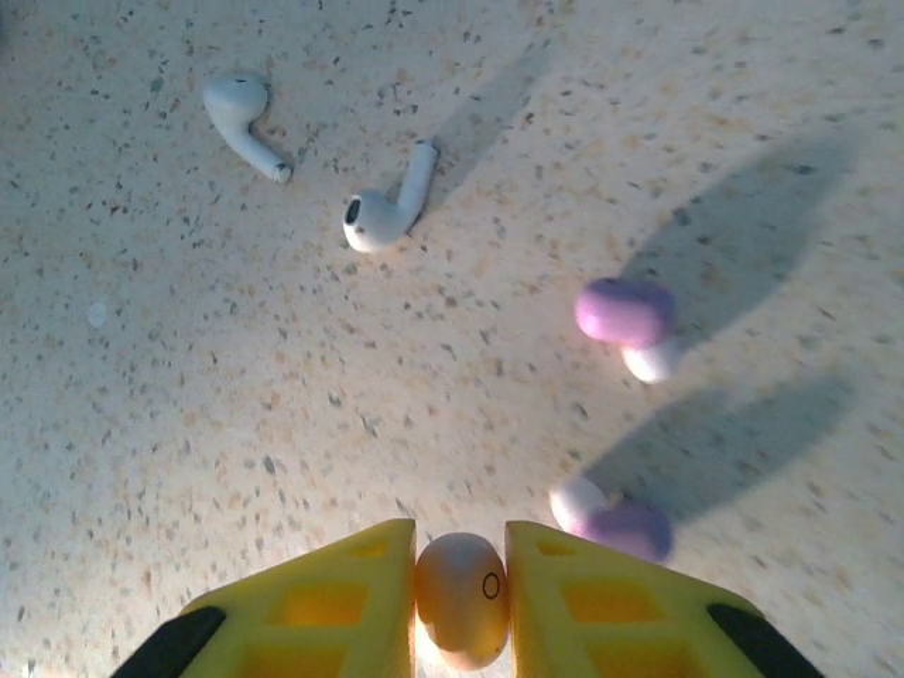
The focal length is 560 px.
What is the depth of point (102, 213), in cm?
16.7
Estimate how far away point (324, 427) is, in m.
0.148
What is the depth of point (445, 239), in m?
0.143
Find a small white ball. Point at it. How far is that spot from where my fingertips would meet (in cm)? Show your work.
Where the fingertips would meet: at (462, 550), depth ≈ 9.3 cm
Small white ball: at (654, 363), depth ≈ 12.2 cm
Forward = object depth - fingertip depth = 12.2 - 9.3 = 2.9 cm
Right of the fingertips ≈ 4.3 cm
Down from the fingertips ≈ -3.0 cm
Total distance = √(forward² + right² + down²) = √(2.9² + 4.3² + (-3.0)²) = 6.0 cm
